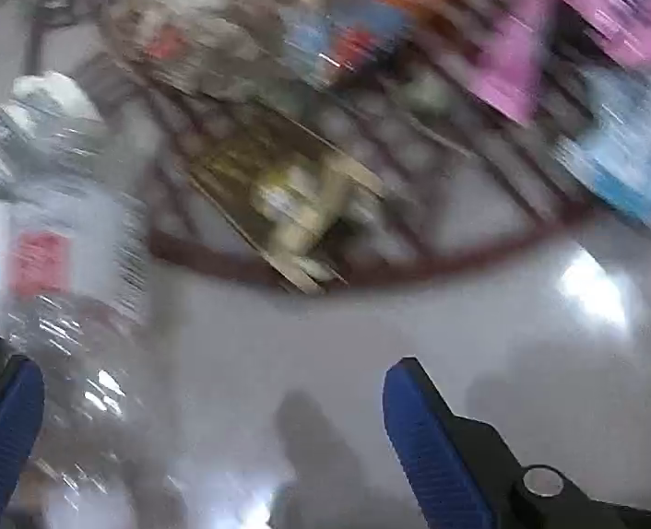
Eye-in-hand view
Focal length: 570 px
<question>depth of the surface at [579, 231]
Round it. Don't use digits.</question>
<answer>twenty-two centimetres</answer>
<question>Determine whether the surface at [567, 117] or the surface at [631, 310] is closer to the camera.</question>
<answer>the surface at [631, 310]</answer>
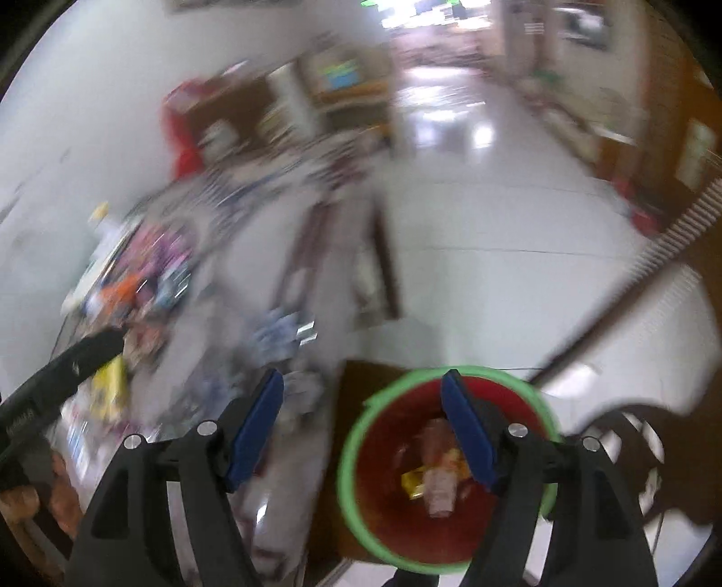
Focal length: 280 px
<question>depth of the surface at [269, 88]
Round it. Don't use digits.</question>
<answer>forty-nine centimetres</answer>
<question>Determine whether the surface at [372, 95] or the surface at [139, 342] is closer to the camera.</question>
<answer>the surface at [139, 342]</answer>
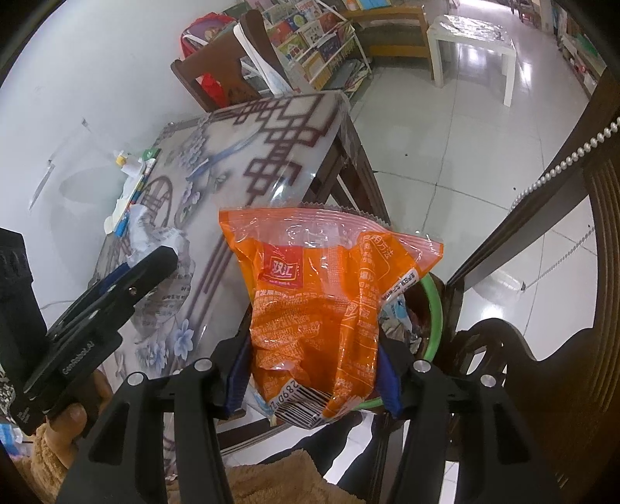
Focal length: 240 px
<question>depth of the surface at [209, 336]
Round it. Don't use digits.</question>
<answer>thirty-one centimetres</answer>
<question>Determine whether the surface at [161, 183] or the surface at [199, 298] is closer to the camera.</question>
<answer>the surface at [199, 298]</answer>
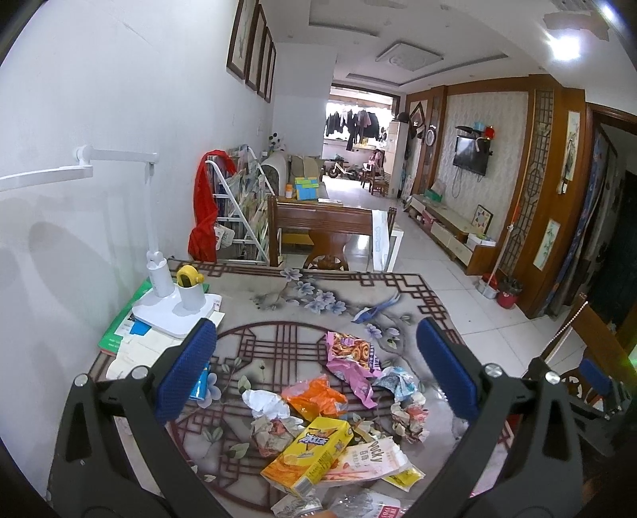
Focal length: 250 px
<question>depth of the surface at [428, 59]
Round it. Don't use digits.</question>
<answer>two hundred twenty-four centimetres</answer>
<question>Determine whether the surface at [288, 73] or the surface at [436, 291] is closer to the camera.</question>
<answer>the surface at [436, 291]</answer>
